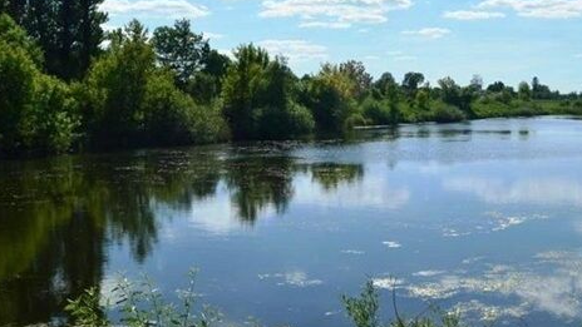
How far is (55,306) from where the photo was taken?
35.3 feet

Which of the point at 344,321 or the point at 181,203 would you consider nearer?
the point at 344,321

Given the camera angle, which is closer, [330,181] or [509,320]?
[509,320]

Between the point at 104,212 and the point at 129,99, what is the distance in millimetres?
23218

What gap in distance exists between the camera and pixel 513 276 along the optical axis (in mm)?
11589

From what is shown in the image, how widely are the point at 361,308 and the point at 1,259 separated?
9.54 m

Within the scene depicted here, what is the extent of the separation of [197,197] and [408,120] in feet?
188

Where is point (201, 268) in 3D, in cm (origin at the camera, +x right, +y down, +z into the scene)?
(-152, 180, 1292)

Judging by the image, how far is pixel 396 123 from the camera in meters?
74.6

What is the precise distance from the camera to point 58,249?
1482cm

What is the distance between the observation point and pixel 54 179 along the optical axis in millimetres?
26749

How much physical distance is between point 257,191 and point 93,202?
15.6 feet

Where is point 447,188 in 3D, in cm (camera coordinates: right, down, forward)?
(484, 78, 2276)

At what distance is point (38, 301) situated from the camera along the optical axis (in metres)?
11.0

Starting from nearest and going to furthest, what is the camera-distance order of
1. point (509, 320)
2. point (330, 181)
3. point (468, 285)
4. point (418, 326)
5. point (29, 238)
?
1. point (418, 326)
2. point (509, 320)
3. point (468, 285)
4. point (29, 238)
5. point (330, 181)

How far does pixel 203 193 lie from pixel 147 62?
22.0m

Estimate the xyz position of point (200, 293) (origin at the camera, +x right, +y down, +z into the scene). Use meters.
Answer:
(-1.34, 1.93, 11.17)

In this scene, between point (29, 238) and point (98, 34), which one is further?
point (98, 34)

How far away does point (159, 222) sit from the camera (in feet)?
58.4

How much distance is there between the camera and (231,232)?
54.0ft

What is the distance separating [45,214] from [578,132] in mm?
45362

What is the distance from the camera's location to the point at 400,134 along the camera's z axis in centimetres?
5479

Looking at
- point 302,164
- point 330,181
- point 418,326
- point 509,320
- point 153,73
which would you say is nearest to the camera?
point 418,326
